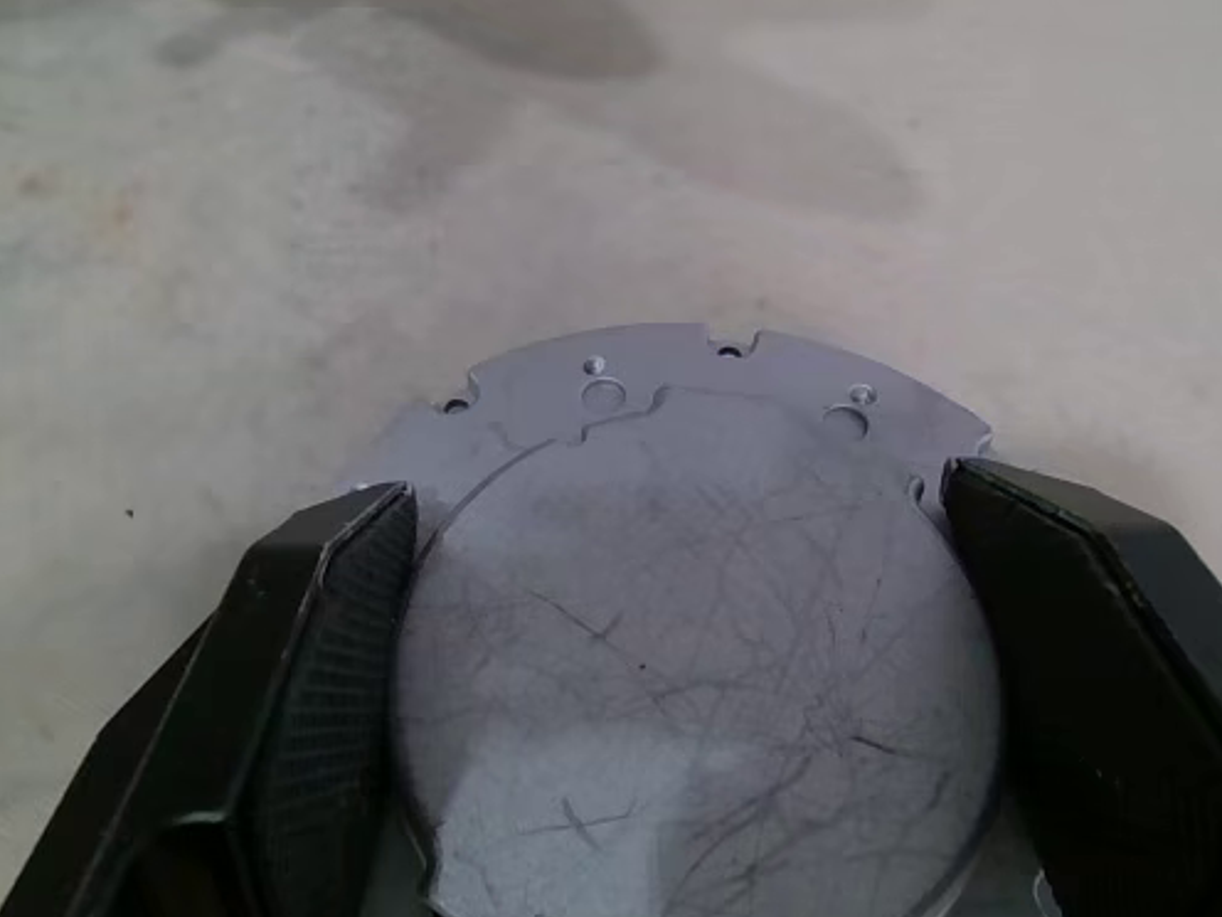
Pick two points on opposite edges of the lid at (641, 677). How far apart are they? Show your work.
True span ≈ 5.5 cm
Edges: (396, 687), (994, 664)
Span in the image = √((994 − 396)² + (687 − 664)²) = 598 px
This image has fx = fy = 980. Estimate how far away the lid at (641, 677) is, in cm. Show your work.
Distance from the camera = focal length × true span ÷ span in the image = 980 × 5.5 ÷ 598 = 9.0 cm
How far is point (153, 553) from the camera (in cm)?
11.7
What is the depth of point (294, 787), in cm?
6.5
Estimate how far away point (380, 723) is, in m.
0.09
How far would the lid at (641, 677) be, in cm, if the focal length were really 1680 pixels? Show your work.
Distance from the camera = focal length × true span ÷ span in the image = 1680 × 5.5 ÷ 598 = 15.5 cm
